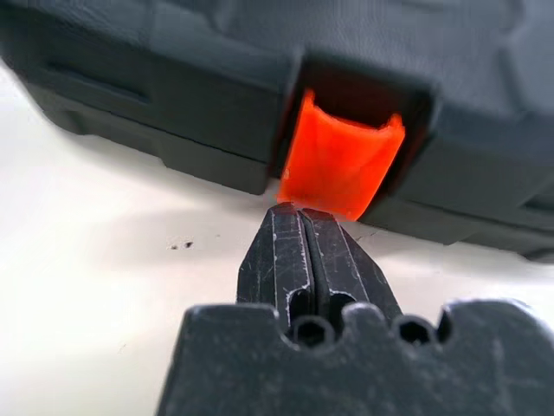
How far away from the viewer does the orange latch located at x=340, y=159 sit (centimetres)? roughly 9.0 centimetres
Does the spot at x=257, y=206 fall at a range of less than 30 centimetres from the camera? Return a boolean. true
Is the spot at x=319, y=282 nearer the camera than the spot at x=434, y=94, or is it the reverse? the spot at x=319, y=282
Is the spot at x=38, y=130 farther from the camera than the spot at x=132, y=30, or is it the other way around? the spot at x=38, y=130
Pick the farther one: the spot at x=423, y=233 or the spot at x=93, y=341. the spot at x=423, y=233
